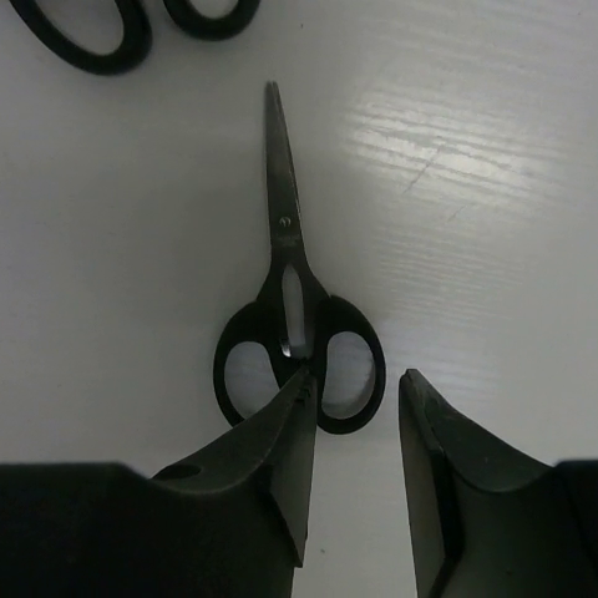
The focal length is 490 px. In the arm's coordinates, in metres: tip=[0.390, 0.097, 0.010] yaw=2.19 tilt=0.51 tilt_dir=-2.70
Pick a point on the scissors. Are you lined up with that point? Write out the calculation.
Scissors: at (330, 314)
Spot straight below the gripper: (350, 346)
Gap right in the image ≈ -0.007 m
Gap up in the image ≈ 0.013 m
Image right, in the arm's axes = (cos(yaw), sin(yaw)) = (cos(2.19), sin(2.19)) = (-0.580, 0.814)
Image up, in the arm's axes = (-sin(yaw), cos(yaw)) = (-0.814, -0.580)
Move = gap right × image right + gap up × image up = -0.007 × (-0.580, 0.814) + 0.013 × (-0.814, -0.580) = (-0.007, -0.013) m
Goal = tip + move = (0.390, 0.097) + (-0.007, -0.013) = (0.383, 0.084) m
Distance to move = √((-0.007)² + (-0.013)²) = 0.015 m
Lined up (within 0.02 m)? 0.015 < 0.02, so yes
